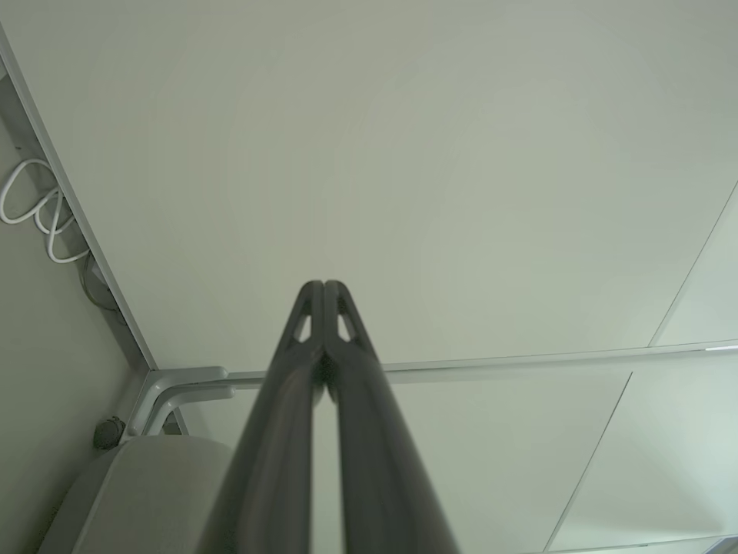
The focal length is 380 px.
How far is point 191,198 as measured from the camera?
0.619m

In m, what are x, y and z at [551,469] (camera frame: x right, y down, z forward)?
(0.549, 0.582, 1.196)

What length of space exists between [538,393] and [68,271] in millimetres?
1094

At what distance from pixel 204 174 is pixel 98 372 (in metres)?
0.503

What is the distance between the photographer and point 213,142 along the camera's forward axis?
0.571 meters

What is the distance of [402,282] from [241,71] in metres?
0.466

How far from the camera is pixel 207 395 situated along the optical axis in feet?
3.030

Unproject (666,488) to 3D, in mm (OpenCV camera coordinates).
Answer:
(992, 704, 1321)

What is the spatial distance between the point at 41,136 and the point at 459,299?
0.802 meters

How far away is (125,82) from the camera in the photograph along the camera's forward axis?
0.506m

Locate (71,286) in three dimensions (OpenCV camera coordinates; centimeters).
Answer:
(-58.2, 2.0, 68.1)

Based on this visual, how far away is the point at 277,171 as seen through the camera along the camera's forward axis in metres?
0.610

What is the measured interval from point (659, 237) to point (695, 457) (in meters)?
0.893

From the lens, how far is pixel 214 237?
2.193 feet

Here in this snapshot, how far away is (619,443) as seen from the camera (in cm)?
113.1

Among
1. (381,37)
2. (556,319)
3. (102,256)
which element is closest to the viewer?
(381,37)

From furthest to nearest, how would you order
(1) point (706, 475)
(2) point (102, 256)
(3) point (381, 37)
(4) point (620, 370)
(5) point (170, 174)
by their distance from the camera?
(1) point (706, 475), (4) point (620, 370), (2) point (102, 256), (5) point (170, 174), (3) point (381, 37)

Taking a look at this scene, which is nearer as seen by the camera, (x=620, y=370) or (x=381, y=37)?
(x=381, y=37)

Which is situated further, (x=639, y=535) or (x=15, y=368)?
(x=639, y=535)

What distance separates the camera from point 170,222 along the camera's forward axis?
0.643m

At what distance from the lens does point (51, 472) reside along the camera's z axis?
0.600m

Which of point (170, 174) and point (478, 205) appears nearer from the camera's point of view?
point (170, 174)

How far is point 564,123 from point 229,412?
982 millimetres
